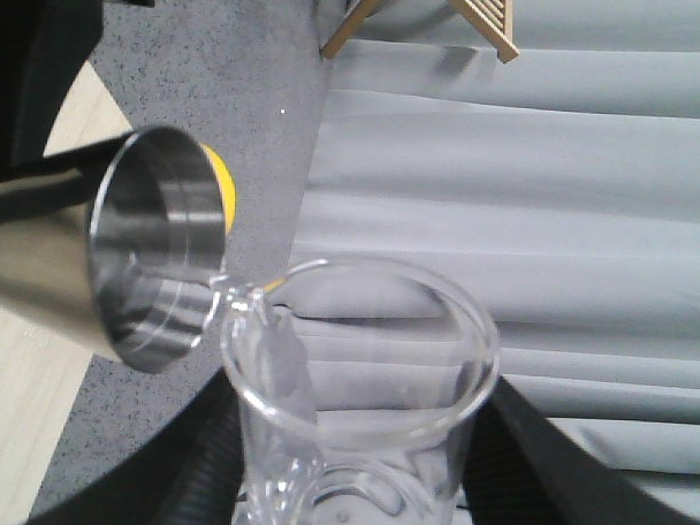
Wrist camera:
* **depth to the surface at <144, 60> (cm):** 38
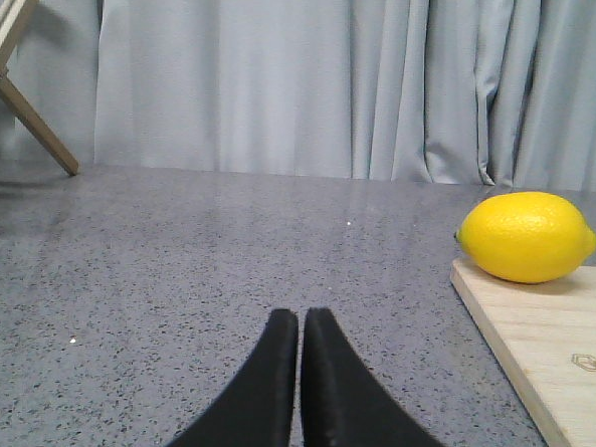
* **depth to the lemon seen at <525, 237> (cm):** 34
